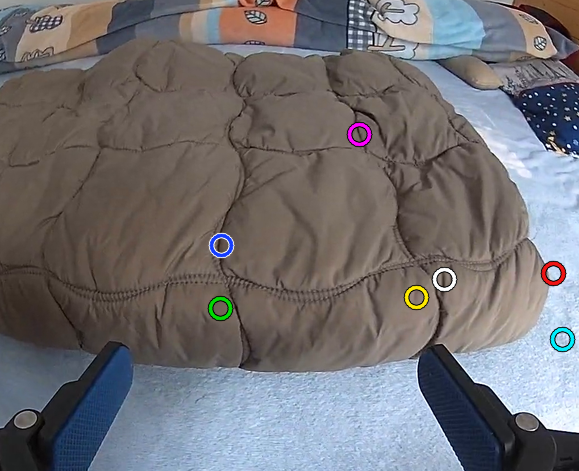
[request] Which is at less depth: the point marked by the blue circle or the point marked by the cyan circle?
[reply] The point marked by the blue circle, I think.
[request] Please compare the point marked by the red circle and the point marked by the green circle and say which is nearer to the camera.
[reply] The point marked by the green circle is in front.
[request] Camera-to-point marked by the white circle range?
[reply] It's roughly 0.161m from the lens.
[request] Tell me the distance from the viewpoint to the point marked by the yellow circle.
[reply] It's 0.157m away.
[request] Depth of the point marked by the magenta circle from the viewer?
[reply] Looks like 0.237m.
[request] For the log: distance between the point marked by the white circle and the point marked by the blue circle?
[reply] 0.111m or so.
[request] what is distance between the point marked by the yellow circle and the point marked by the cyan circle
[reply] My estimate is 0.198m.
